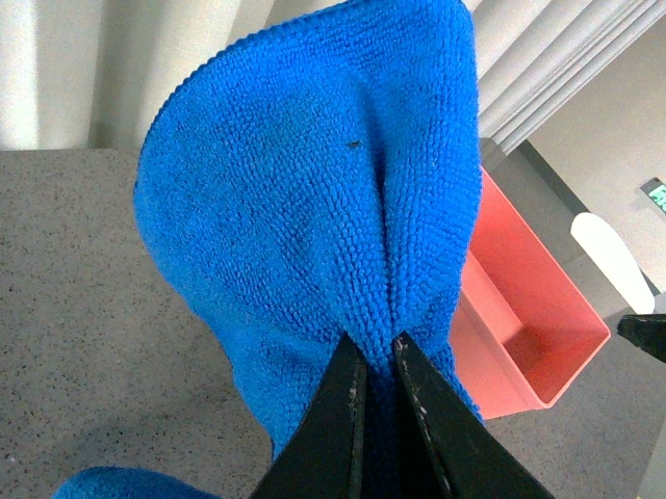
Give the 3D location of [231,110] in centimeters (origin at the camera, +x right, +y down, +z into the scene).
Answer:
(-3.0, -4.3, 12.4)

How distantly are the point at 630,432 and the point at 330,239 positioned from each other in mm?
735

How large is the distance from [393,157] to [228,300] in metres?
0.062

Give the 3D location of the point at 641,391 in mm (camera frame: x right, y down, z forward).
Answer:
(532, 234, 709)

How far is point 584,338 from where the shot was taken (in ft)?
1.766

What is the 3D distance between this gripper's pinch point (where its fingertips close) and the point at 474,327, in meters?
0.350

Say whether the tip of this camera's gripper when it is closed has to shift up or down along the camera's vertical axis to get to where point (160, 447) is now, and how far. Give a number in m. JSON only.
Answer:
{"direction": "down", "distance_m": 0.122}

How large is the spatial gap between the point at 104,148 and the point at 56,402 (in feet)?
0.992

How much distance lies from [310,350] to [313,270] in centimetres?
2.1

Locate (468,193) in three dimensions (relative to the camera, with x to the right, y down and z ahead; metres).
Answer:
(0.034, -0.016, 0.104)

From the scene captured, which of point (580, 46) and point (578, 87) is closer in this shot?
point (580, 46)

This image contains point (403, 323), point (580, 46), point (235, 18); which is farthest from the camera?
point (580, 46)

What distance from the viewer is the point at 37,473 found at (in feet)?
0.871

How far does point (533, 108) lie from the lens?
3.039 ft

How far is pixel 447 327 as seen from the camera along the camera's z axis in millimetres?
100

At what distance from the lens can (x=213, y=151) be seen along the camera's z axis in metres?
0.125

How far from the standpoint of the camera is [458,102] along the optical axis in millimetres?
109

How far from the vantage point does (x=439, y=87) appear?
11.0 cm

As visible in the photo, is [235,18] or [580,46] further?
[580,46]

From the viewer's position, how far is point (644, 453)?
60.3 centimetres

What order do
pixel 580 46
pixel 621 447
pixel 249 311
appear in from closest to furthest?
pixel 249 311, pixel 621 447, pixel 580 46

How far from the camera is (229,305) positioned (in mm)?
122

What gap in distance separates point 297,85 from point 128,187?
379 millimetres

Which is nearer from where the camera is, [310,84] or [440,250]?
[440,250]

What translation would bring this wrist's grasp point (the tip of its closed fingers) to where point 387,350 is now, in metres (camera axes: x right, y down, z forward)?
(0.002, -0.002, -0.016)

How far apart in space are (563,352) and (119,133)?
0.618 metres

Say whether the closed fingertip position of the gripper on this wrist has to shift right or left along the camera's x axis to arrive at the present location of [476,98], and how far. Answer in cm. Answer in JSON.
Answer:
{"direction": "right", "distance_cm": 3.0}
